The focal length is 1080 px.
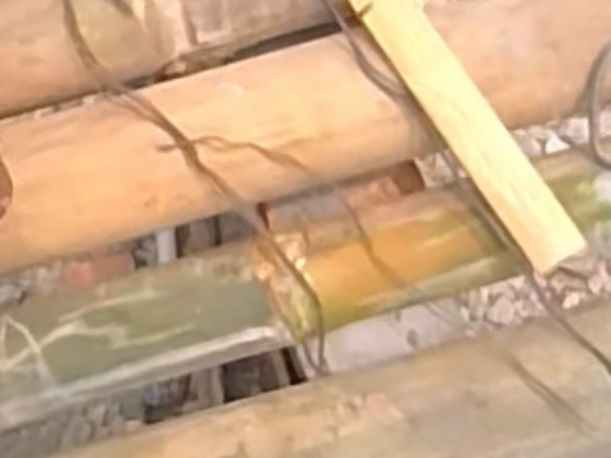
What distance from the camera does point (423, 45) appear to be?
1.505 feet

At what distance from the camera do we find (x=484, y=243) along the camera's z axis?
470 mm

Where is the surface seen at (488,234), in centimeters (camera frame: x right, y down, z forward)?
(7.8, 0.2, 47.0)

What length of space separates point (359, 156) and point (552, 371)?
121 mm

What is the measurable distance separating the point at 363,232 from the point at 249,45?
10.6 cm

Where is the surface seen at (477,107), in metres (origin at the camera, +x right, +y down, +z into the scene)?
(0.072, -0.051, 0.456)

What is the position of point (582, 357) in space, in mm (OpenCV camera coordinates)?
(113, 52, 452)

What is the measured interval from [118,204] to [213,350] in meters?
0.075

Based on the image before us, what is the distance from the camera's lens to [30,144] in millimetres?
468

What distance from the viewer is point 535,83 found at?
46.9cm

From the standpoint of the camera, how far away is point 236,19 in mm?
494

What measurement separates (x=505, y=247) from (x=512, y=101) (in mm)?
63

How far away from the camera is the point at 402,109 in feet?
1.528

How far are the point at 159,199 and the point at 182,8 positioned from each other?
88 millimetres

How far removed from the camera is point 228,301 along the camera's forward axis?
0.468 meters

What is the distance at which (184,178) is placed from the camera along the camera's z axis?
0.466 meters

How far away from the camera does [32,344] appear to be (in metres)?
0.463

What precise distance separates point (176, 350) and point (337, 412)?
74mm
